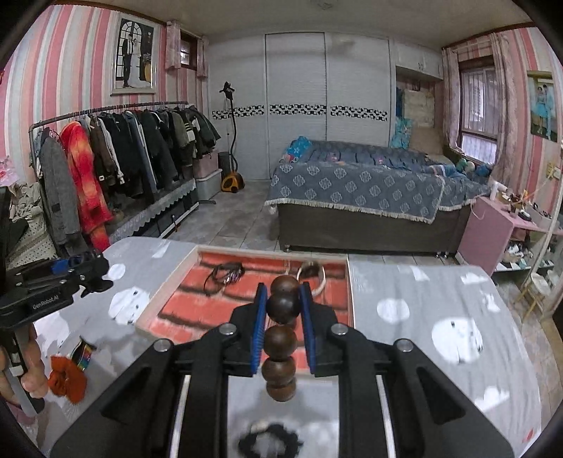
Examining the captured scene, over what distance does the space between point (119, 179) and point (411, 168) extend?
2.848 m

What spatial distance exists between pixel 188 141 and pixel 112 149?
962 millimetres

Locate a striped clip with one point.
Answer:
[82, 352]

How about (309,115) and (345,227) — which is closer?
(345,227)

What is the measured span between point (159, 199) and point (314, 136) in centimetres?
243.0

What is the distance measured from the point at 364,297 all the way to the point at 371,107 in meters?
3.367

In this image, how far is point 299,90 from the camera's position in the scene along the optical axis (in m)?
2.819

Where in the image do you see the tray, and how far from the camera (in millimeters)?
[169, 282], 370 millimeters

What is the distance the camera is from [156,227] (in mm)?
1867

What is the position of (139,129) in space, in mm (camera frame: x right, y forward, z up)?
(-1151, 1337, 822)

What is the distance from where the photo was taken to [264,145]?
10.951 feet

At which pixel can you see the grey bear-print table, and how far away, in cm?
[422, 303], 32.0 cm

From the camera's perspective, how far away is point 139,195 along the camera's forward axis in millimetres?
1551

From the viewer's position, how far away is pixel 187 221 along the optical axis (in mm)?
2375

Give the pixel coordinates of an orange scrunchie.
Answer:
(67,378)

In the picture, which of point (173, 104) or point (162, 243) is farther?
point (173, 104)

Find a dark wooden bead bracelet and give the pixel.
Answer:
[281, 331]

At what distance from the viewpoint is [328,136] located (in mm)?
3116

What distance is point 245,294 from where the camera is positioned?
1.247 feet

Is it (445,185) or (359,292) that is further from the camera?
(445,185)

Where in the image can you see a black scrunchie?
(269, 439)

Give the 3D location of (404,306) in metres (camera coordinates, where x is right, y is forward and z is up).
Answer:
(0.215, 0.322, -0.132)

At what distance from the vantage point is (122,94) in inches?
55.39
